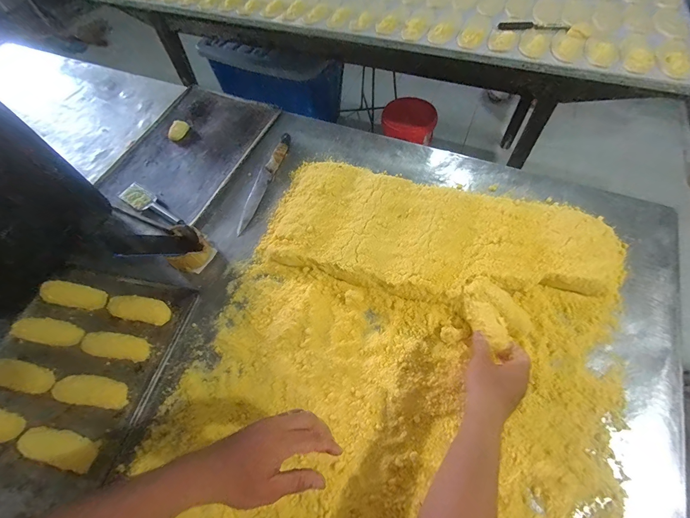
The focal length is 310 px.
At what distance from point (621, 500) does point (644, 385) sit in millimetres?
177

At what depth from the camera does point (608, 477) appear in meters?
0.450

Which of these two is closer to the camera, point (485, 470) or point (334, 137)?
point (485, 470)

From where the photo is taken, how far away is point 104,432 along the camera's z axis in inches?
20.35

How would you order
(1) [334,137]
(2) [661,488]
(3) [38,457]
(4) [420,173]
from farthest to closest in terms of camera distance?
(1) [334,137]
(4) [420,173]
(3) [38,457]
(2) [661,488]

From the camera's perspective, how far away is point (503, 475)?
0.454m

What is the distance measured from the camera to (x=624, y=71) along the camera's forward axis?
908mm

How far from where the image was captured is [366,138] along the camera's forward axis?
807 millimetres

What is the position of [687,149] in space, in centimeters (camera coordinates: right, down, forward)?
(206.1, -65.8, 186.0)

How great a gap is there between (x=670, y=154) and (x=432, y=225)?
224.7 centimetres

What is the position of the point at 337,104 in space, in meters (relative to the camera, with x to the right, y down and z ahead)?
(-0.051, -1.020, 2.044)

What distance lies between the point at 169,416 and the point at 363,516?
35.5cm

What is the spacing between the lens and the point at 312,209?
0.667 m

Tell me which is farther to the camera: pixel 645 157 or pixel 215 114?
pixel 645 157

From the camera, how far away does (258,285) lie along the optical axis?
64.3 centimetres

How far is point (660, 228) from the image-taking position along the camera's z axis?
2.079 feet

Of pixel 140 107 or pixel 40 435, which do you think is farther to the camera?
pixel 140 107

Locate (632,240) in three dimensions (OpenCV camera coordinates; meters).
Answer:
(0.574, -0.037, 0.617)

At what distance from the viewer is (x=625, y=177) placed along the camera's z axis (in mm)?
2007

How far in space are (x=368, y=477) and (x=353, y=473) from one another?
24 millimetres

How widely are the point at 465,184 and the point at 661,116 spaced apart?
2110mm

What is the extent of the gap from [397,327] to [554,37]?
3.714ft

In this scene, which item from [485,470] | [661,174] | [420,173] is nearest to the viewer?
[485,470]
